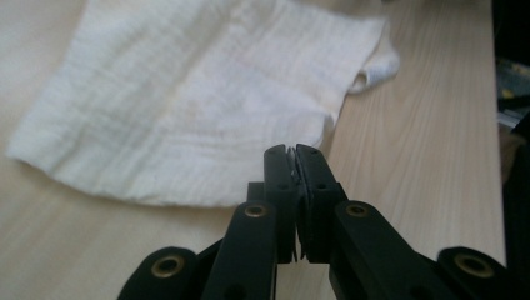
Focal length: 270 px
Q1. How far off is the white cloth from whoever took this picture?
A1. 16.2 centimetres.

